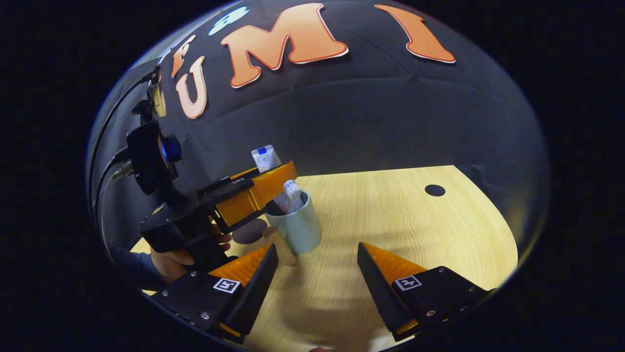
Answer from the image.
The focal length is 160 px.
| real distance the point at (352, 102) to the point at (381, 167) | 22.0 cm |
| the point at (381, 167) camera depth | 41.8 cm |
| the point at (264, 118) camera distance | 41.2 cm |
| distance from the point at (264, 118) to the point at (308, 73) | 19.6 cm |
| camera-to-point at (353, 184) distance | 39.0 cm |
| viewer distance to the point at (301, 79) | 31.5 cm |
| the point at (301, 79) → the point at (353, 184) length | 33.5 cm |
